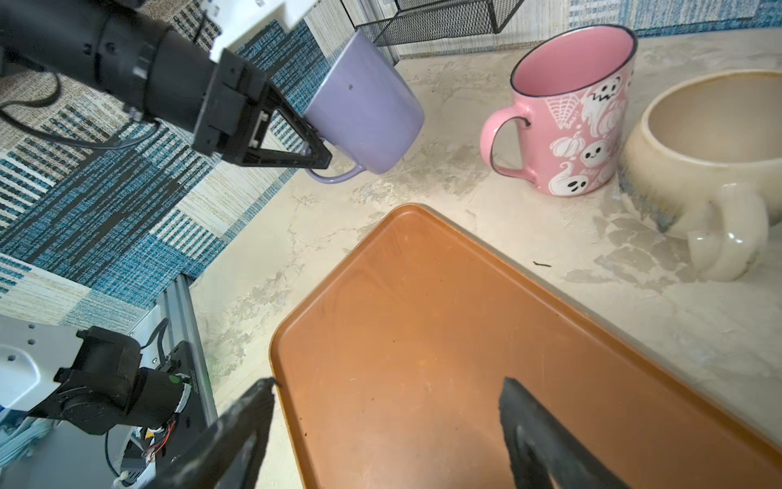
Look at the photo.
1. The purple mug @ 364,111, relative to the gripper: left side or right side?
left
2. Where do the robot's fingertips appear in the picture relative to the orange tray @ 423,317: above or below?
below
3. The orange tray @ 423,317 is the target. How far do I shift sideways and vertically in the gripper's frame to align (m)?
right 0.042, down 0.111
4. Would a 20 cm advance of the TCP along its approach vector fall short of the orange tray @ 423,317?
no
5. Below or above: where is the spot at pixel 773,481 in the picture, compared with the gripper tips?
below
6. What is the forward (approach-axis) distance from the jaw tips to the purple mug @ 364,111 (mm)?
186
